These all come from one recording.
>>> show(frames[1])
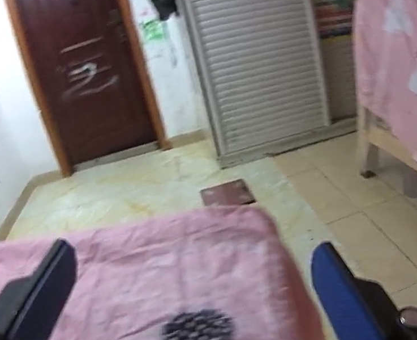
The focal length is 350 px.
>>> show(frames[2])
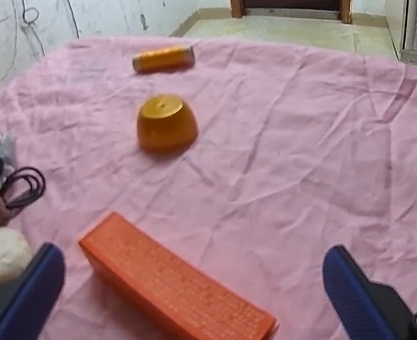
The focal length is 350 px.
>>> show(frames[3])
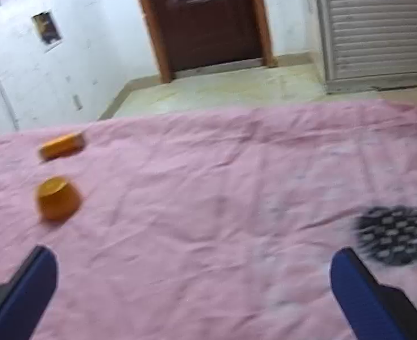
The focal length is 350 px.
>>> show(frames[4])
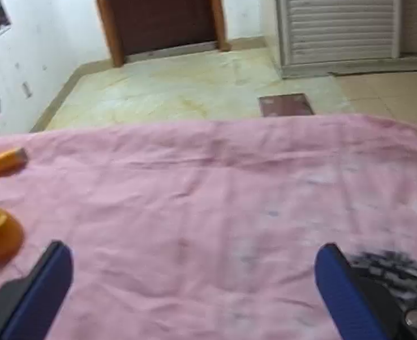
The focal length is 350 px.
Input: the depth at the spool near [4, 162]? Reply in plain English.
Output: The spool near [4, 162] appears at a camera distance of 0.30 metres.
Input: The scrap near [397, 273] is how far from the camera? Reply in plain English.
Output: By my estimate, the scrap near [397, 273] is 0.17 metres from the camera.
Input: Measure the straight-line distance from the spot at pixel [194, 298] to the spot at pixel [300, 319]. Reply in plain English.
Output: Measured point to point, the spot at pixel [194, 298] and the spot at pixel [300, 319] are 0.06 metres apart.
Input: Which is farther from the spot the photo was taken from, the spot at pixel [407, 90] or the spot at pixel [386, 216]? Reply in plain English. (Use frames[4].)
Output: Comparing how far the spot at pixel [407, 90] and the spot at pixel [386, 216] are from the camera, the farther is the spot at pixel [407, 90].
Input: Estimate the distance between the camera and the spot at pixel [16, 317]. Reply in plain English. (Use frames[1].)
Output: The spot at pixel [16, 317] is at a depth of 0.07 metres.
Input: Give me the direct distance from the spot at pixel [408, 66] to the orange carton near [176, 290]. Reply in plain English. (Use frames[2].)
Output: The straight-line distance between the spot at pixel [408, 66] and the orange carton near [176, 290] is 0.25 metres.
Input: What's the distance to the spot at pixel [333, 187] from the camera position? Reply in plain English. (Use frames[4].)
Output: The spot at pixel [333, 187] has a depth from the camera of 0.23 metres.
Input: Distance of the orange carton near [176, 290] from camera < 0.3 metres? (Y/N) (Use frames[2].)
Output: Y
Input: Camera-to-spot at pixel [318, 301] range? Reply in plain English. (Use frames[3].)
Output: The spot at pixel [318, 301] appears at a camera distance of 0.17 metres.
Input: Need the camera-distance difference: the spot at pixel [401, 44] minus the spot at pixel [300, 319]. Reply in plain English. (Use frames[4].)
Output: With the spot at pixel [300, 319] set to zero depth, the spot at pixel [401, 44] sits at 1.72 metres.
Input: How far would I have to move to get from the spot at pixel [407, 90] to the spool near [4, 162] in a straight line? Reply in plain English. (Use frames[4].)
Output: The actual distance between the spot at pixel [407, 90] and the spool near [4, 162] is close to 2.05 metres.
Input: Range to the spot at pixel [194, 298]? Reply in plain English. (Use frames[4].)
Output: The distance from the camera to the spot at pixel [194, 298] comes out to 0.18 metres.
